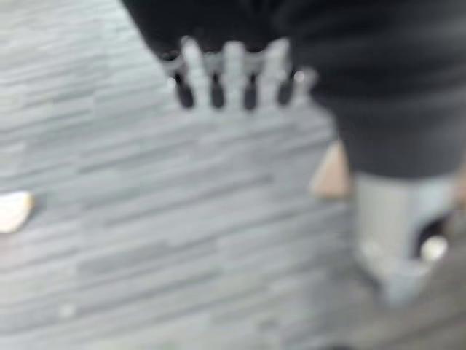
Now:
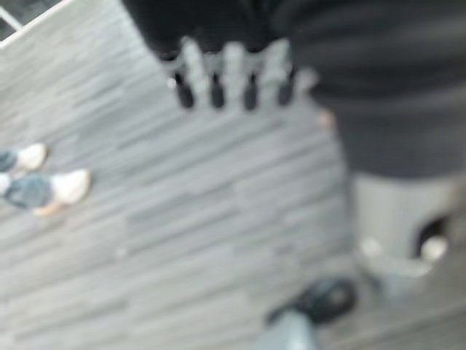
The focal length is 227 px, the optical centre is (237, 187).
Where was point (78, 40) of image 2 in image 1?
[44, 28]
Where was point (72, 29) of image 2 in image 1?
[38, 14]
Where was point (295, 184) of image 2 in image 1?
[283, 250]
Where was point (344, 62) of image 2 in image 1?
on the gripper
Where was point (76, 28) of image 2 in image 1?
[43, 13]
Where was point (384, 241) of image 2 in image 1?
moved
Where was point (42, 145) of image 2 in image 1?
out of view
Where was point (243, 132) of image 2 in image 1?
[232, 181]
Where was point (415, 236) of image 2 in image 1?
on the gripper
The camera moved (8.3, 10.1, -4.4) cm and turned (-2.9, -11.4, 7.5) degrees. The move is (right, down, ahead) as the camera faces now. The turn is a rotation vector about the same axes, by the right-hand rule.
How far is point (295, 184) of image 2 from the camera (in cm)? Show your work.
In image 1: (283, 250)
Lens distortion: small
Without the rotation = (283, 250) rotated by (2.9, 11.4, -7.5) degrees = (339, 232)
Parallax in y = 232 - 184 = 48 px
Pixels from centre = 232 - 187 = 45 px
Depth = (focal length × move down - pixels from centre × move ahead) / parallax = (227 × 10.1 - 45 × (-4.4)) / 48 = (2292.7 - (-198)) / 48 = 2490.7 / 48 = 51.9 cm
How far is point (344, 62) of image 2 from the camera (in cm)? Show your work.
In image 1: it moves with the camera, so can't triangulate
Depth ≈ 7.0 cm
